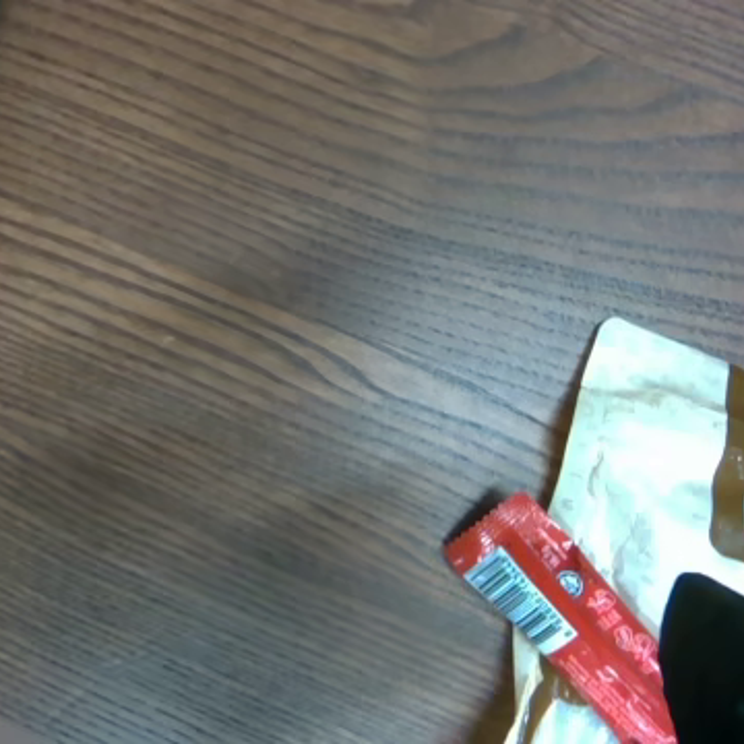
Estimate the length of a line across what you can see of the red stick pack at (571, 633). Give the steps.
Real size ~ 2.8 cm
Edge pixels: (546, 658), (615, 593)
Apparent size = sqrt((615 - 546)**2 + (658 - 593)**2) = 95 px
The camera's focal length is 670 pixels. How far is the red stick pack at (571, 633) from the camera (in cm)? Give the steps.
Distance = focal length * real size / apparent size = 670 * 2.8 / 95 = 19.7 cm
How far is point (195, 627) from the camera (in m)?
0.220
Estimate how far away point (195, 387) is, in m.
0.224
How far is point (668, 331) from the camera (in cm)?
22.1
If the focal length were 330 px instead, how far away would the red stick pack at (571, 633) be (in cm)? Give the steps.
Distance = focal length * real size / apparent size = 330 * 2.8 / 95 = 9.7 cm
